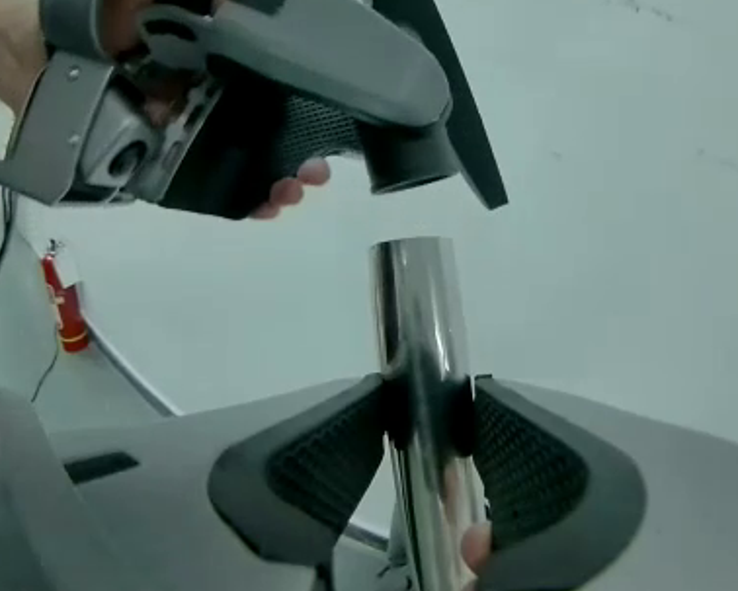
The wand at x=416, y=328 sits 0.105 meters from the camera.
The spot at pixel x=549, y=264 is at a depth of 0.280 meters.
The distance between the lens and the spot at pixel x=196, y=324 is 0.569 meters.
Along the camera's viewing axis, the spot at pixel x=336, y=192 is 0.331 meters out.
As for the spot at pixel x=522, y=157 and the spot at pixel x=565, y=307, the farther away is the spot at pixel x=565, y=307.
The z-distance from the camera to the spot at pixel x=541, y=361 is 0.327 meters.
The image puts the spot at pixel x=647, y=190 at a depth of 0.202 meters.
